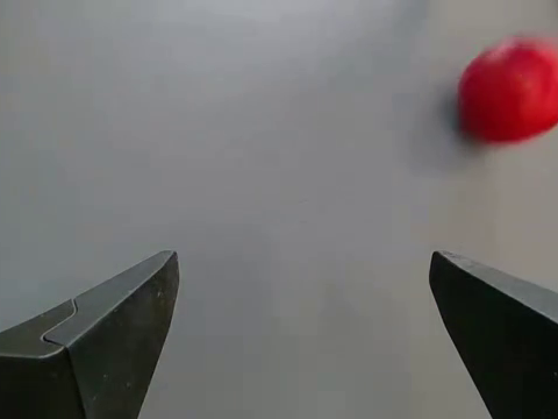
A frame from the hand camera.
Operator: Depth to the spot at pixel (42,267), please. [metres]
Robot: 0.166 meters
Operator: Which one is closer to the lens, the spot at pixel (255,251) or the spot at pixel (408,205), in this image?
Robot: The spot at pixel (255,251)
Operator: Tell me the distance from the viewpoint to the spot at pixel (114,109). [metres]
Robot: 0.190 meters
Operator: farther from camera: the spot at pixel (483,309) than the spot at pixel (538,270)?
Robot: No
Operator: Compute the depth of the spot at pixel (513,130) in camera coordinates. [metres]
Robot: 0.248 meters
